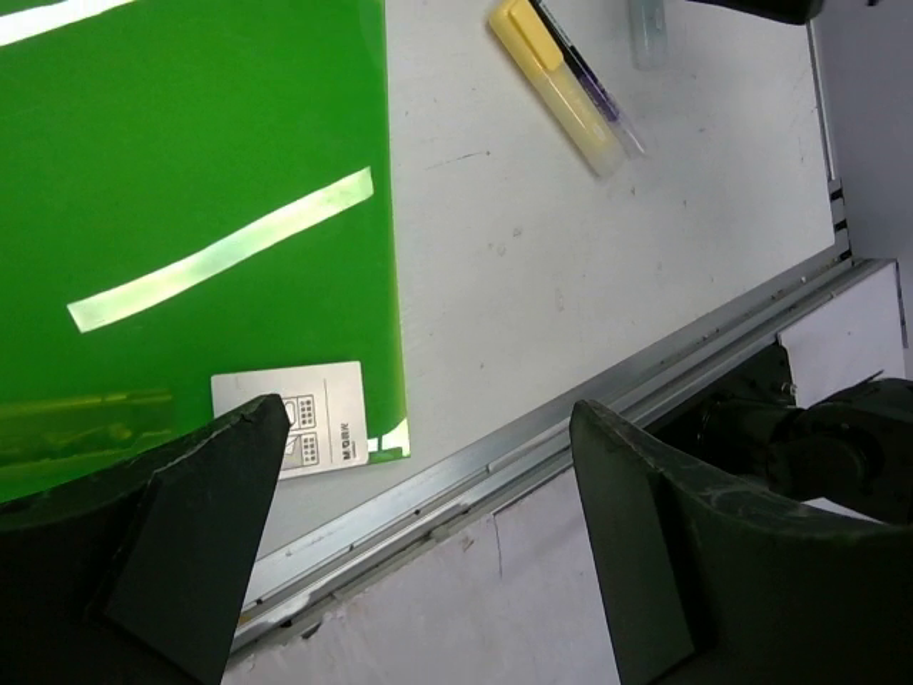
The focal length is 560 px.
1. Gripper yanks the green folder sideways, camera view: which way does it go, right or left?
right
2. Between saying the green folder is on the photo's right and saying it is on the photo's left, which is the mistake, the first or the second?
the first
